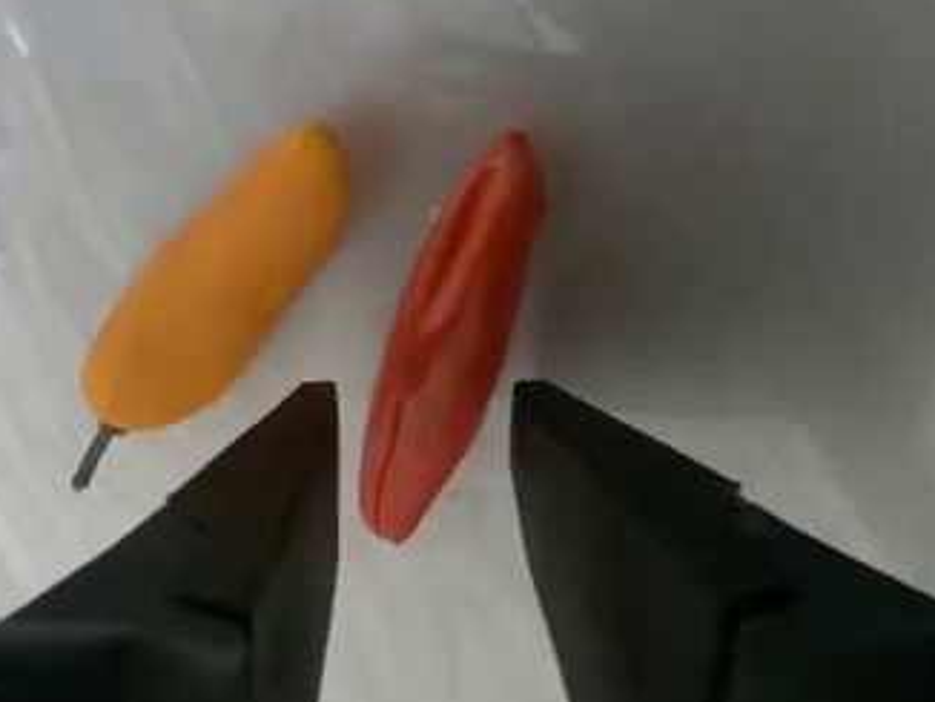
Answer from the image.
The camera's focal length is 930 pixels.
Suppose a pointer is wrongly resting on the orange chili near (213, 276) instead of the red chili near (451, 336). To fix it, should it slide right or left in the picture?
=> Right
To help a person at the camera spot the red chili near (451, 336), should I tell them it's left or right of the orange chili near (213, 276)?
=> Right
